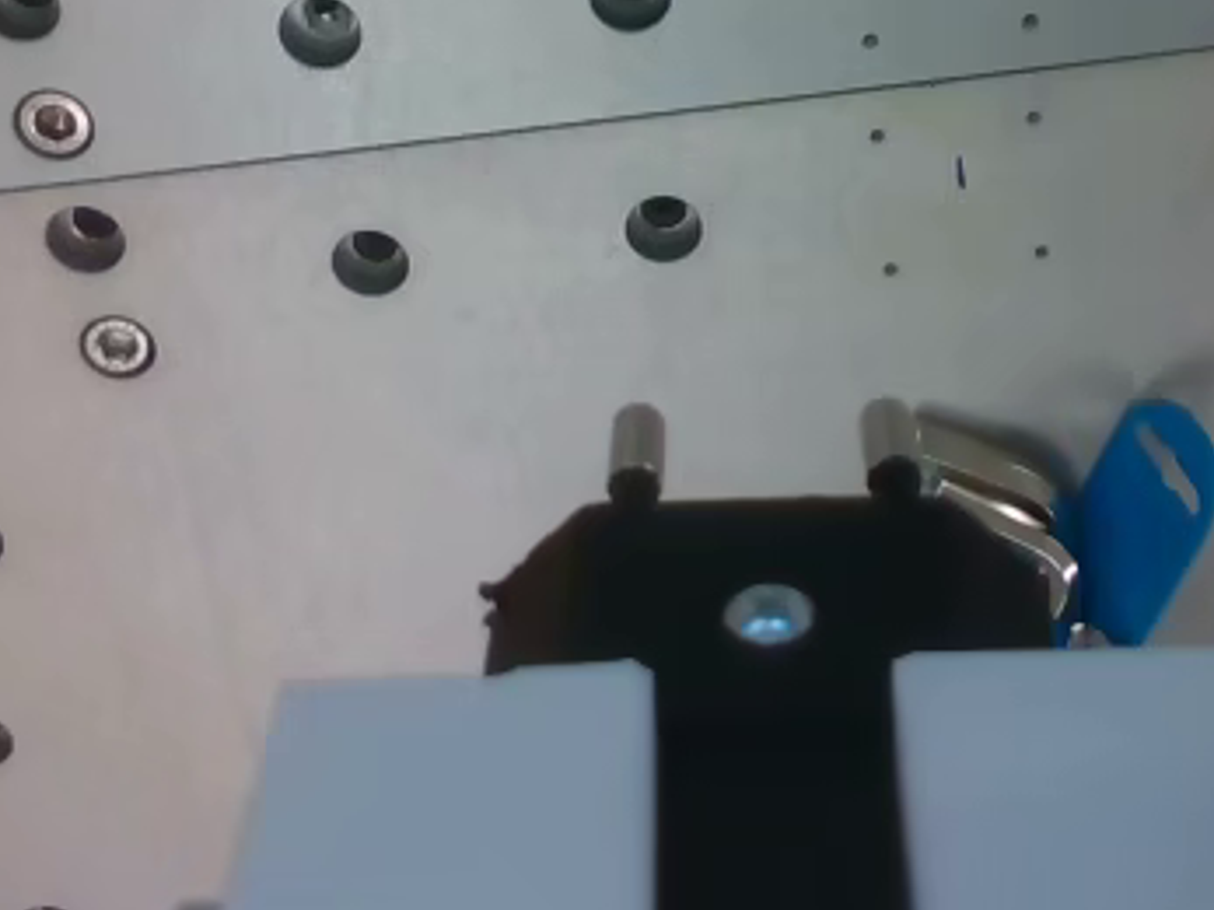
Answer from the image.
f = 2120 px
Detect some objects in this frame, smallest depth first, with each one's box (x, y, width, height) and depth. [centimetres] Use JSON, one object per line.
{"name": "metal screw", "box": [14, 91, 80, 67], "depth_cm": 48.6}
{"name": "metal screw", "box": [80, 315, 77, 63], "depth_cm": 51.4}

